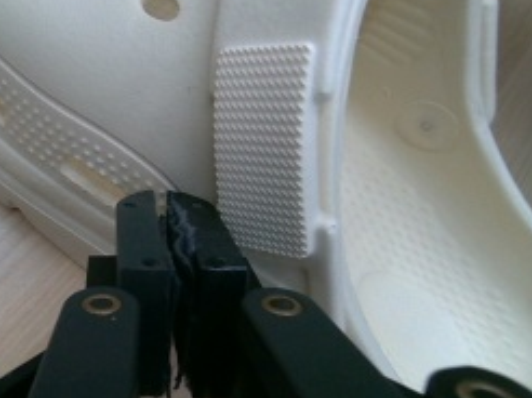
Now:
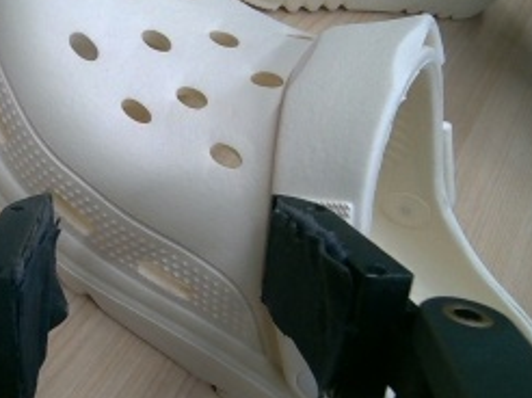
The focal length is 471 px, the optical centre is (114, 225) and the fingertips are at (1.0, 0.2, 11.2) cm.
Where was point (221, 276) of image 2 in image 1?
[153, 171]
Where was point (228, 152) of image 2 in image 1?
[163, 0]
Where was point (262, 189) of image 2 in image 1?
[203, 46]
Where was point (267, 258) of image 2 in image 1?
[210, 142]
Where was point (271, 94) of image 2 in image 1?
out of view
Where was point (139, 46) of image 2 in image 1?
out of view
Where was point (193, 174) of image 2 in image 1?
[117, 31]
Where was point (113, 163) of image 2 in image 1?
[18, 18]
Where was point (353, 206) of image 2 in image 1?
[315, 48]
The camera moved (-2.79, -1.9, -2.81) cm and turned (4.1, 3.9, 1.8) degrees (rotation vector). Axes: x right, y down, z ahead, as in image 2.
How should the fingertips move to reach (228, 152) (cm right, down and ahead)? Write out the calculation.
Match in image 1: (163, 0)
Lens distortion: small
Without the rotation = (163, 0) rotated by (-4.1, -3.9, -1.8) degrees = (123, 40)
Disparity in y = 40 - 152 = -112 px
Pixels from centre = 40 - 225 = -185 px
Depth = (focal length · move down - pixels from centre · move ahead) / disparity = (471 · (-1.9) - (-185) · (-2.81)) / (-112) = (-894.9 - 519.85) / (-112) = -1414.75 / (-112) = 12.6 cm
Right of the camera = (x - centre x) · depth / focal length = (228 - 114) · 12.6 / 471 = 3.0 cm
Down from the camera = (y - centre y) · depth / focal length = (152 - 225) · 12.6 / 471 = -2.0 cm
From the fingertips = (right, down, depth) - fingertips = (3.0, -2.0, 12.6) - (1.0, 0.2, 11.2) = (2.0, -2.2, 1.4) cm
Would the fingertips close on that exact spot? no
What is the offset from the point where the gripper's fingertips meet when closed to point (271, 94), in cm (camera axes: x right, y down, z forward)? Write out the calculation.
Match in image 1: out of view, so can't triangulate
Depth by eye ≈ 12.9 cm
Right of the camera = (x - centre x) · depth / focal length = (271 - 114) · 12.9 / 471 = 4.3 cm
Down from the camera = (y - centre y) · depth / focal length = (94 - 225) · 12.9 / 471 = -3.6 cm
From the fingertips = (right, down, depth) - fingertips = (4.3, -3.6, 12.9) - (1.0, 0.2, 11.2) = (3.3, -3.8, 1.7) cm
Would the fingertips close on that exact spot? no
